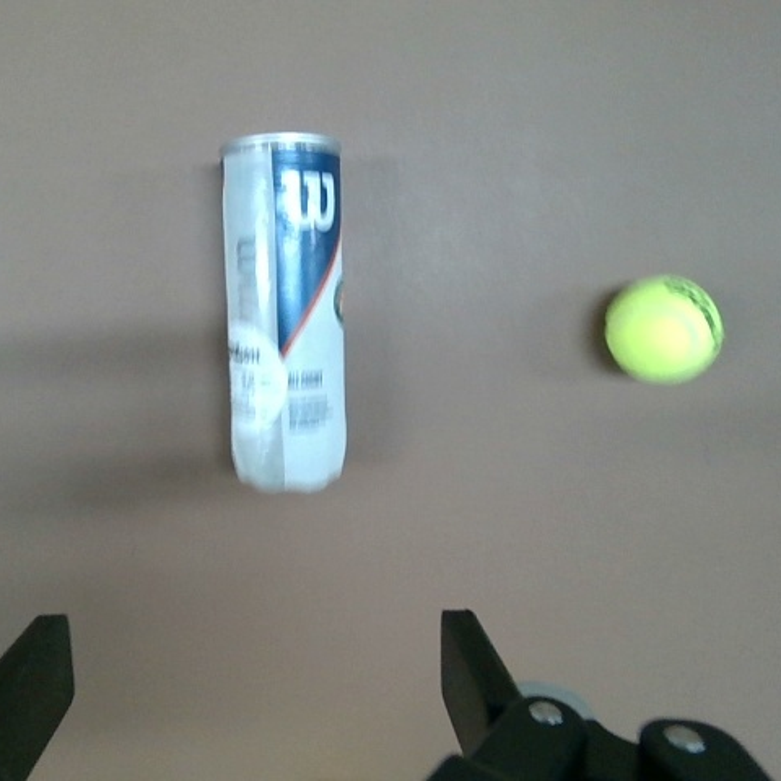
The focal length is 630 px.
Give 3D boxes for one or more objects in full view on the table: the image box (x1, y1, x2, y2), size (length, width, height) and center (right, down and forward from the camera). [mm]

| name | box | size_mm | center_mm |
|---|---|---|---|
| yellow tennis ball | [605, 275, 724, 384] | [67, 61, 58] | [170, -41, 445] |

